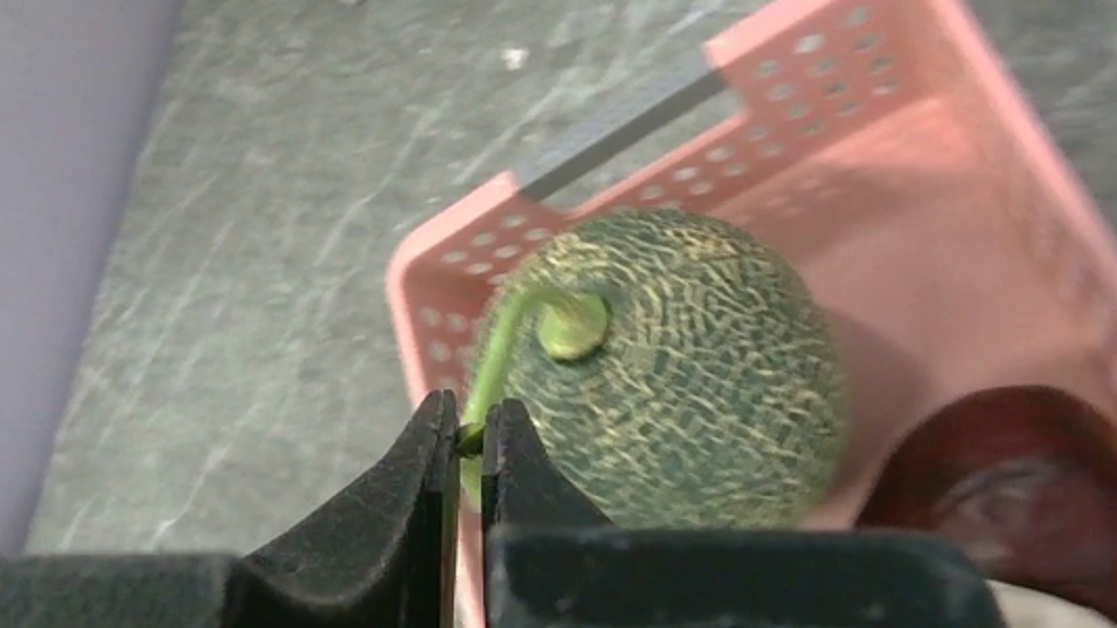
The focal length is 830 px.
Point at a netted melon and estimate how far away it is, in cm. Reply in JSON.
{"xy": [689, 402], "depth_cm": 21.3}
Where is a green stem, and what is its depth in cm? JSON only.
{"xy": [572, 329], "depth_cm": 21.9}
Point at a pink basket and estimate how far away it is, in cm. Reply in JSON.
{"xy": [883, 153], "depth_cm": 30.2}
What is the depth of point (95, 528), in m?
0.56
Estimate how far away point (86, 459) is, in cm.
57.6
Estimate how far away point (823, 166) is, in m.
0.31
